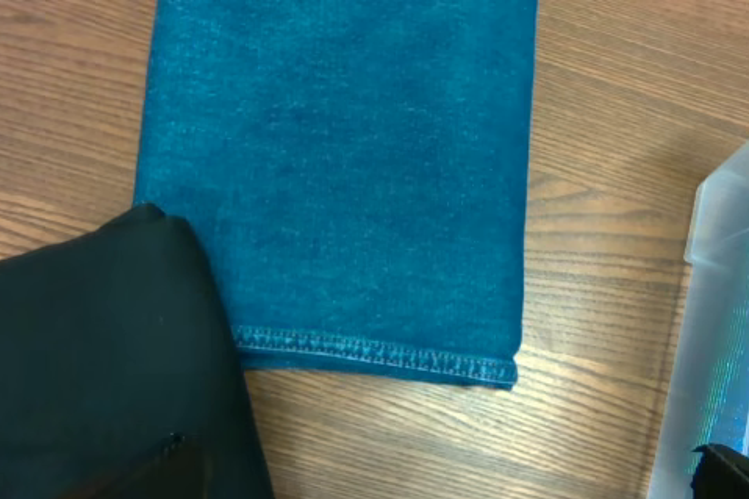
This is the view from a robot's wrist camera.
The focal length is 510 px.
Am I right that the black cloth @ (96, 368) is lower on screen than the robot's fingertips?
no
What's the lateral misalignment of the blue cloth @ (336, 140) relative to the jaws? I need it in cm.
left 6.2
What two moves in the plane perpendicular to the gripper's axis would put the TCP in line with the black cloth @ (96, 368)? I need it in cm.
left 16.0, then down 6.4
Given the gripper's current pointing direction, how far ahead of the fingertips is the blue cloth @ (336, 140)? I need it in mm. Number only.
220
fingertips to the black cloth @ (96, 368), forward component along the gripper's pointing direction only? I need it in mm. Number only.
118
